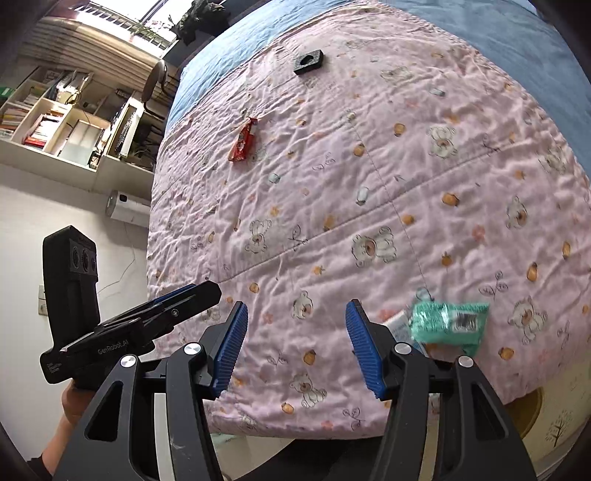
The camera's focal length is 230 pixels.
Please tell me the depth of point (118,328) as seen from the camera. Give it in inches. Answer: 3.8 inches.
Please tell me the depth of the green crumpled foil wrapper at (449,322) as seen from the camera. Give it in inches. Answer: 6.8 inches.
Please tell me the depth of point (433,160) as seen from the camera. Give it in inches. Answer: 9.6 inches.
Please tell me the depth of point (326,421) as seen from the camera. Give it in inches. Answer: 10.0 inches.
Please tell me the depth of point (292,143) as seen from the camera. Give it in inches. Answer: 15.0 inches.
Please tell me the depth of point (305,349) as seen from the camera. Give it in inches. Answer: 11.6 inches.
